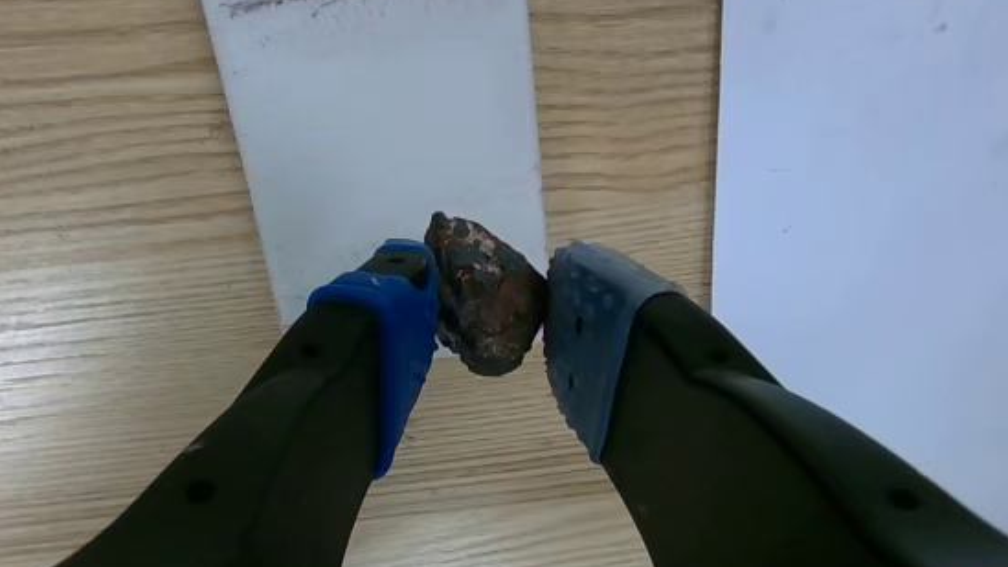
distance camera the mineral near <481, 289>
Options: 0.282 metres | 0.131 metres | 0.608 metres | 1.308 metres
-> 0.131 metres
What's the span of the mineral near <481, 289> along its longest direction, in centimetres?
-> 2.9 centimetres
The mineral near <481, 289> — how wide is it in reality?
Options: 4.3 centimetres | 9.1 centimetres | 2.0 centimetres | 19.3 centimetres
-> 2.0 centimetres
